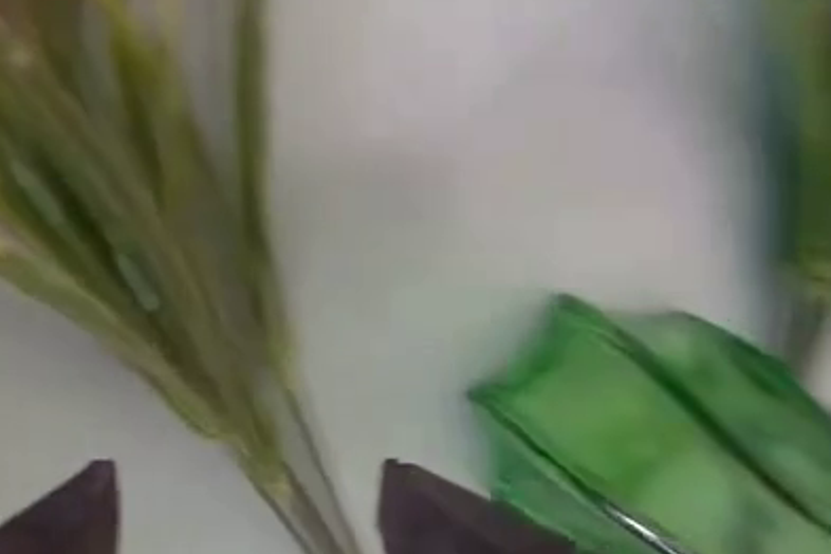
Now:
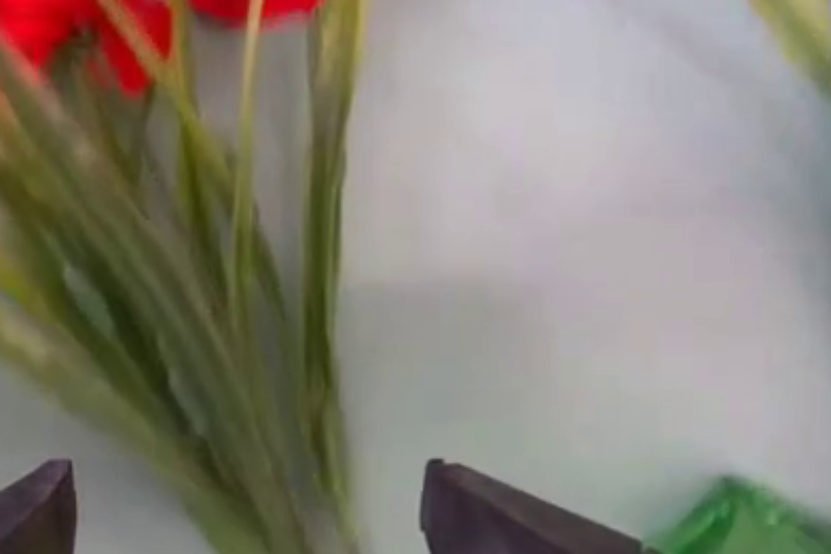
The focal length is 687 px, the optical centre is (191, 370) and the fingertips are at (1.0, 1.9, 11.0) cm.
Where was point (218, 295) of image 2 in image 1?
[156, 178]
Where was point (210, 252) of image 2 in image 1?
[146, 141]
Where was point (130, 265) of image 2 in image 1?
[74, 158]
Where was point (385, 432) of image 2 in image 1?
[310, 286]
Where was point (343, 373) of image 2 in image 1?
[274, 240]
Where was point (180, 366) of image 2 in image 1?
[128, 251]
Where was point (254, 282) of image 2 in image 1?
[190, 166]
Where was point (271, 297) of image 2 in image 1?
[204, 176]
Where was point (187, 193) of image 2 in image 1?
[120, 87]
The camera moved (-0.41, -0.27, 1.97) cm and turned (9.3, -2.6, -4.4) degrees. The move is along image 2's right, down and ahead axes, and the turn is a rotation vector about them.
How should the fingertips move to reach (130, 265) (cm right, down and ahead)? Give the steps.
Match in image 1: (74, 158)
Lens distortion: small, but the point shifts too little to triangulate reliably
Depth: about 12.2 cm
Right of the camera = (x - centre x) * depth / focal length = (130 - 191) * 12.2 / 687 = -1.1 cm
Down from the camera = (y - centre y) * depth / focal length = (265 - 370) * 12.2 / 687 = -1.9 cm
From the fingertips = (right, down, depth) - fingertips = (-1.1, -1.9, 12.2) - (1.0, 1.9, 11.0) = (-2.1, -3.8, 1.2) cm
If I closed now, would that point be between the fingertips? no
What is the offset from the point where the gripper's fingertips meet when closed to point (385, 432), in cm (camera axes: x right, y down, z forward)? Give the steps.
Match in image 1: (310, 286)
Lens distortion: small
Corrected for the turn = (310, 286) rotated by (-9.3, 2.6, 4.4) degrees = (344, 408)
Parallax in x = 344 - 385 = -41 px
Pixels from centre = 344 - 191 = 153 px
Depth = (focal length * move right - pixels from centre * move ahead) / parallax = (687 * (-0.41) - 153 * 1.97) / (-41) = (-281.67 - 301.41) / (-41) = -583.08 / (-41) = 14.2 cm
Right of the camera = (x - centre x) * depth / focal length = (385 - 191) * 14.2 / 687 = 4.0 cm
Down from the camera = (y - centre y) * depth / focal length = (432 - 370) * 14.2 / 687 = 1.3 cm
From the fingertips = (right, down, depth) - fingertips = (4.0, 1.3, 14.2) - (1.0, 1.9, 11.0) = (3.0, -0.6, 3.2) cm
If I closed now, would that point be between the fingertips? no
